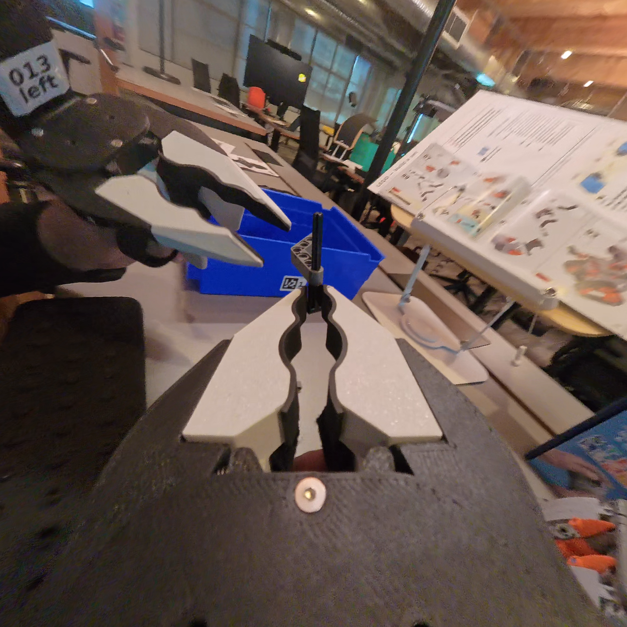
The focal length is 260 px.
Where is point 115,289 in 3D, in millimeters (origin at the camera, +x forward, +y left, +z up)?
(324, 244, 30)

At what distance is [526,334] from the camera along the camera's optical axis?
108.41 inches

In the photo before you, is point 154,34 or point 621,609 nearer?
point 621,609

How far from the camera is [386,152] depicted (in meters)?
1.011

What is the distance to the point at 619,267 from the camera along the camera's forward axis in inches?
12.07

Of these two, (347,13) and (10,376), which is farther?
(347,13)

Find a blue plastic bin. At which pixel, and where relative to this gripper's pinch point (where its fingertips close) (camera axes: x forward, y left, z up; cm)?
(342,261), offset (25.7, -4.5, 6.6)

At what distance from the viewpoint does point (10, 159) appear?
375mm

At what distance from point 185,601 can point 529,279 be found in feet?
1.317

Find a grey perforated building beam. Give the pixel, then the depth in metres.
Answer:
(303, 254), 0.137 metres

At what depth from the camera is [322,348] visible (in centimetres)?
37.0

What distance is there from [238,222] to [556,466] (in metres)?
0.440

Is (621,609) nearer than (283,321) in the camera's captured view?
No

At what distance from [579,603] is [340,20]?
7.421m

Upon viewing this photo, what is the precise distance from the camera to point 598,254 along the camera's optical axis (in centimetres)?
31.7

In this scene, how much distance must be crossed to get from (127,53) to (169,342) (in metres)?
6.870

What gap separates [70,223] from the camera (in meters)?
0.204

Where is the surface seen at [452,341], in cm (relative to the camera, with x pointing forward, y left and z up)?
(49.6, -26.3, -5.3)

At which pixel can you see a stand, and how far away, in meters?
(483, 263), 0.347 meters

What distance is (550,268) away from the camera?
324 millimetres
